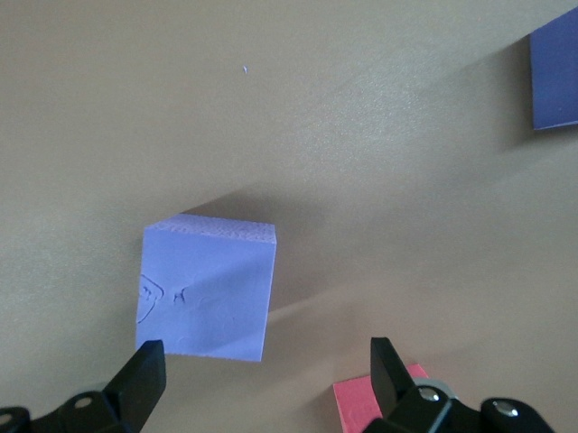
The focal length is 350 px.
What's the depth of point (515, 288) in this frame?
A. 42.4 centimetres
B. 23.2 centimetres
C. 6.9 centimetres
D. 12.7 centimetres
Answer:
B.
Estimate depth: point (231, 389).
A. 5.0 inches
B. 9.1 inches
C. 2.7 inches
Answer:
B.
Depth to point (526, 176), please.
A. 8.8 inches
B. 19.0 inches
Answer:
A.
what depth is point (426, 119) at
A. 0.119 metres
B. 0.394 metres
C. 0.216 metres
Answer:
C.
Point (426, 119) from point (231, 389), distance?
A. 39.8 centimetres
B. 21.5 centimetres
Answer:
B.
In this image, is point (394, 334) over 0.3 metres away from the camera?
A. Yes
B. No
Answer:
B.
